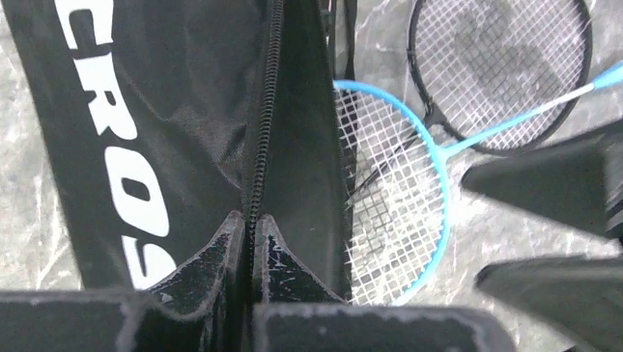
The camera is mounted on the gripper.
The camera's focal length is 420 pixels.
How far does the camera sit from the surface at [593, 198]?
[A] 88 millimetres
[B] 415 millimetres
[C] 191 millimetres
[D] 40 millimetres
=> C
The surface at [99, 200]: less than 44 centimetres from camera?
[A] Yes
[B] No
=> A
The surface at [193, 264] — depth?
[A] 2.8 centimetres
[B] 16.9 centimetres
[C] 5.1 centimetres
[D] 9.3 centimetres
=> D
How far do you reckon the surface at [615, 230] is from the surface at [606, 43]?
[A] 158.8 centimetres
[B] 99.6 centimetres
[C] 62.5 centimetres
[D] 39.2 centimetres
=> D
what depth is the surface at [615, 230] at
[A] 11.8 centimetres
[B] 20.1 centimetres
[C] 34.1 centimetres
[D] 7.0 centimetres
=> B
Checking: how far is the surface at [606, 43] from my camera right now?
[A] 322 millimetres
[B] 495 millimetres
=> B
